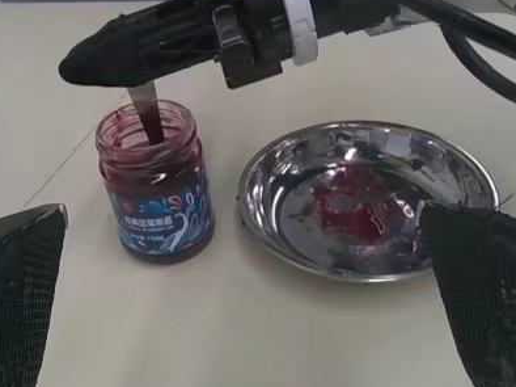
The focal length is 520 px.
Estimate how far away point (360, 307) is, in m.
0.257
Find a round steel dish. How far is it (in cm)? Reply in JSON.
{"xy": [366, 198], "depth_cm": 31.4}
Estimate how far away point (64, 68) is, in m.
0.250
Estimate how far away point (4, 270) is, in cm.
7.2
